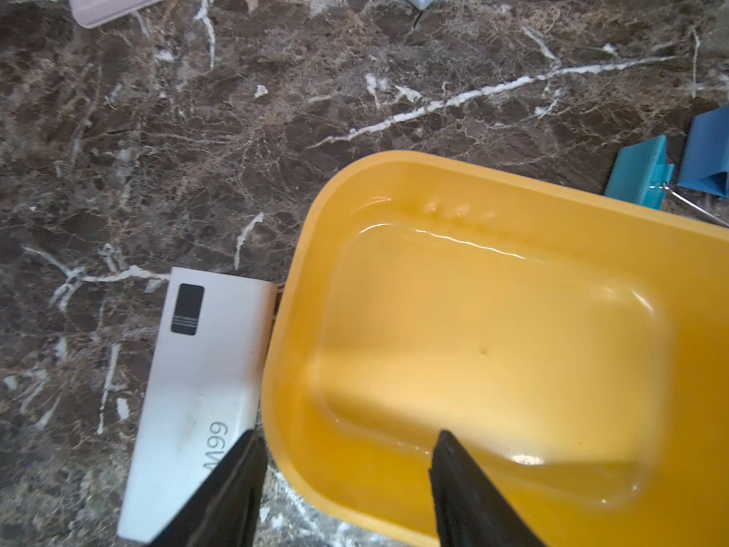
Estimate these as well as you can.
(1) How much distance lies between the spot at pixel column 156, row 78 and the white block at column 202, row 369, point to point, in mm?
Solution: 209 mm.
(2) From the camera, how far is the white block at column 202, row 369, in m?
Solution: 0.174 m.
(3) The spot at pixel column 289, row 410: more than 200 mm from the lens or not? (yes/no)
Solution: No.
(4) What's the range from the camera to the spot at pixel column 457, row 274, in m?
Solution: 0.212 m.
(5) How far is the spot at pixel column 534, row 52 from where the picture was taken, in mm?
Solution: 235 mm.
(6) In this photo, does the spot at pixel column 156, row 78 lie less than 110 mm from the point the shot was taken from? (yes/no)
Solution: No.
